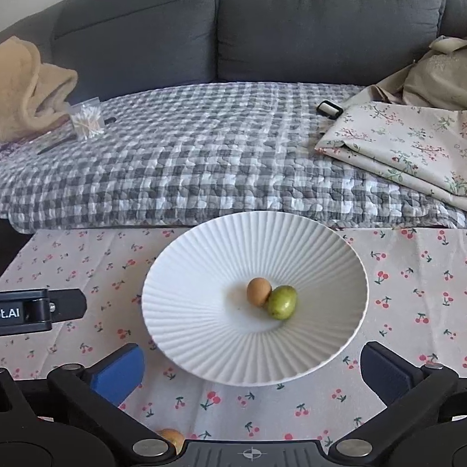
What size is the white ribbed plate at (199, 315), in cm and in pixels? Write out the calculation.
True size ≈ 21.2 cm
Opposite edges: (143, 313), (366, 283)
Size in the image = √((366 − 143)² + (313 − 283)²) = 225 px
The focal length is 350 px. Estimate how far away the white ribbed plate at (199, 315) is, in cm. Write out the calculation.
Depth = focal length × true size ÷ size in the image = 350 × 21.2 ÷ 225 = 33.0 cm
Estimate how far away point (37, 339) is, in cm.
35.8
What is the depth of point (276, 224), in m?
0.398
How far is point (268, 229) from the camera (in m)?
0.399
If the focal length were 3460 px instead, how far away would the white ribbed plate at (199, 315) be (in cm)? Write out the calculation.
Depth = focal length × true size ÷ size in the image = 3460 × 21.2 ÷ 225 = 326.0 cm
